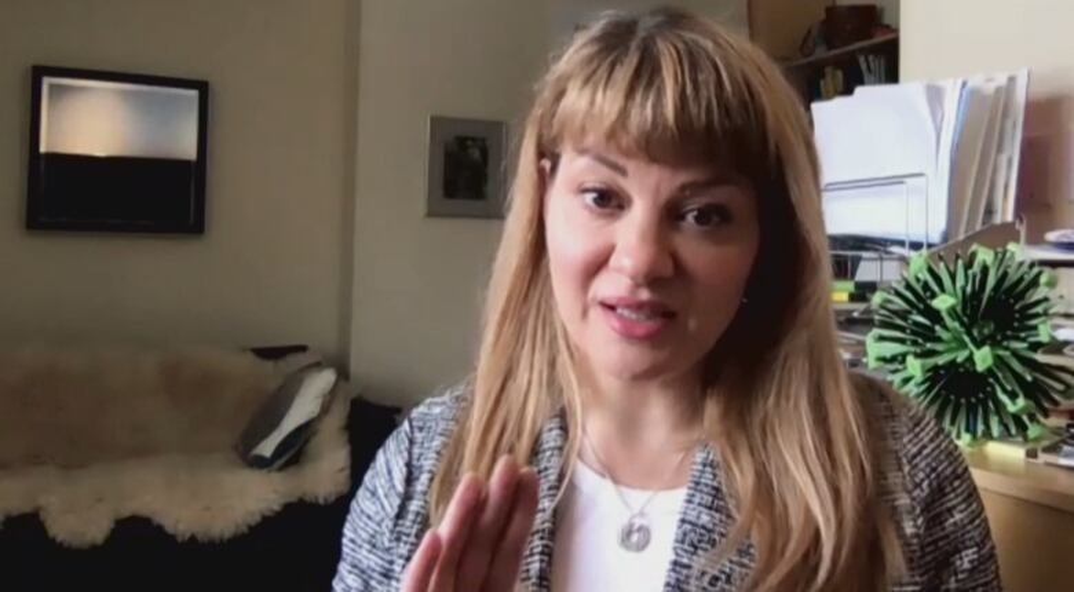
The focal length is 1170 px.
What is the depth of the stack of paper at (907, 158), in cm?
144.6
